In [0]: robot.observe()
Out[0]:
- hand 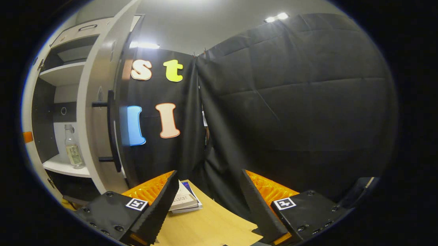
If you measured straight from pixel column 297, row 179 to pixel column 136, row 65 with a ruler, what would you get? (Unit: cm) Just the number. 144.0
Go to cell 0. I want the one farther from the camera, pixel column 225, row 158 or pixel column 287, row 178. pixel column 225, row 158
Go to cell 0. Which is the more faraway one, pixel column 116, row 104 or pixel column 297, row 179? pixel column 297, row 179
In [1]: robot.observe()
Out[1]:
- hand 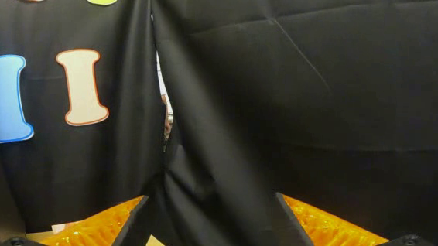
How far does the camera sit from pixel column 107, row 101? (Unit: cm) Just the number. 87.1
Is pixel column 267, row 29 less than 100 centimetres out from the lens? yes
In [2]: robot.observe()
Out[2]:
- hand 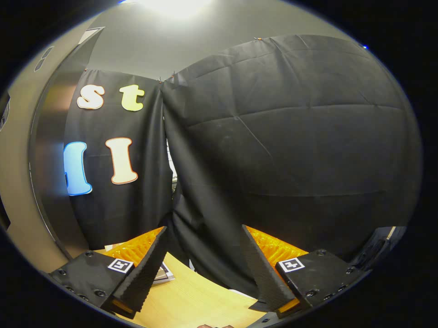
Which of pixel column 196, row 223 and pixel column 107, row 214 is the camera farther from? pixel column 196, row 223
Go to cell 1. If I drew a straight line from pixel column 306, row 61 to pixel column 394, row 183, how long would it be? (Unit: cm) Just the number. 43.3
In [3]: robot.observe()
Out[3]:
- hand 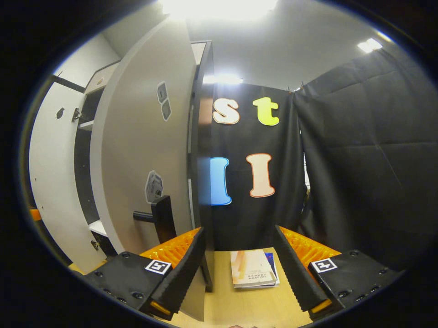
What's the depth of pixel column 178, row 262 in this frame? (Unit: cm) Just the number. 7.6
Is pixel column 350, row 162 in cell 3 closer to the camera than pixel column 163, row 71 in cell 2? yes
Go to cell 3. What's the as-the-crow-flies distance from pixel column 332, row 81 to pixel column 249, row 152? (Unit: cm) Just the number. 76.5
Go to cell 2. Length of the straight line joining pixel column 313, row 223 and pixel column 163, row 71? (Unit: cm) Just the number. 188.0
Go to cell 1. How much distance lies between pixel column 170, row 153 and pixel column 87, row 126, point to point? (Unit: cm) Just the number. 39.4
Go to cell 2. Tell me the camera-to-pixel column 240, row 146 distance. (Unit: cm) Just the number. 63.1
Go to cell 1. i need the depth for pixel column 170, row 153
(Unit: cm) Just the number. 106.3
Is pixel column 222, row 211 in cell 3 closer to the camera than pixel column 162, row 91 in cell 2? yes
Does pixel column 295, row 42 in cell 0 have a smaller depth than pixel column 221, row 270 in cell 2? yes
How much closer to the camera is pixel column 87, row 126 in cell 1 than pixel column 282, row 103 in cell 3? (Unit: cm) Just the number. 18.3
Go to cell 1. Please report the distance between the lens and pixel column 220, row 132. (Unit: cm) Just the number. 82.0
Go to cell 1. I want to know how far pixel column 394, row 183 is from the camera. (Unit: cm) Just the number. 49.0
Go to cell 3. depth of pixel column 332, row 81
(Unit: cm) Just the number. 52.3
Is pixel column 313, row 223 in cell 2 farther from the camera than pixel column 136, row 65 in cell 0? no
